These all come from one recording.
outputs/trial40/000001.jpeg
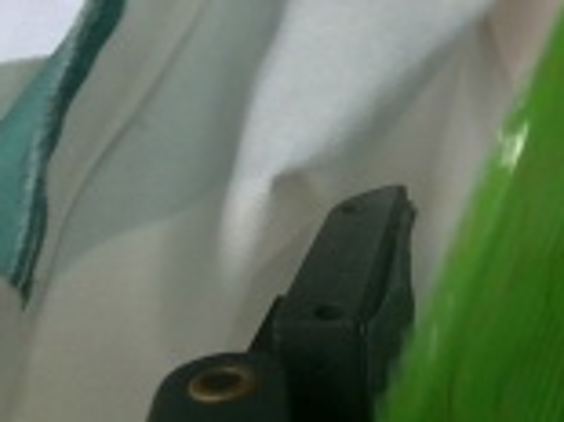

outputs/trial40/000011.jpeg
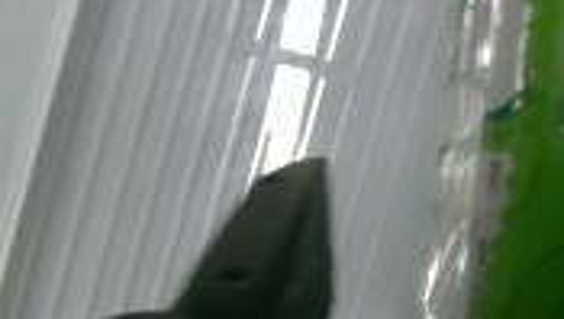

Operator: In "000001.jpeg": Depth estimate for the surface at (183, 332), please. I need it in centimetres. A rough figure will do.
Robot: The surface at (183, 332) appears at a camera distance of 17 cm.
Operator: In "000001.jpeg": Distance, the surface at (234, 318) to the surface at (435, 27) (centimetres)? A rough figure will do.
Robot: The Euclidean distance from the surface at (234, 318) to the surface at (435, 27) measures 8 cm.
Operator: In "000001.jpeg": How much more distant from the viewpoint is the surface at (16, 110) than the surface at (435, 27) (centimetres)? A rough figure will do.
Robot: The surface at (16, 110) sits deeper in the scene than the surface at (435, 27), by 6 cm.
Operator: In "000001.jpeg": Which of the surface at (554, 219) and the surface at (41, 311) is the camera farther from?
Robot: Comparing the surface at (41, 311) and the surface at (554, 219), the more distant object is the surface at (41, 311).
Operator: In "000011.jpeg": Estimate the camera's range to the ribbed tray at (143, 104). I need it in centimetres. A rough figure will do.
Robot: From the look of it, the ribbed tray at (143, 104) is 23 cm from the camera.
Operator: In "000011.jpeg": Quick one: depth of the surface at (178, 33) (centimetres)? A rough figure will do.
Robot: The distance from the camera to the surface at (178, 33) is 23 cm.
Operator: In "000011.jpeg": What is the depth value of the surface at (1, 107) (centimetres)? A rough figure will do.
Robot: Measured from the camera, the surface at (1, 107) is 24 cm away.
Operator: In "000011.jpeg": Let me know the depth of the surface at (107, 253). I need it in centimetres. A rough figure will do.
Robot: From the look of it, the surface at (107, 253) is 23 cm from the camera.
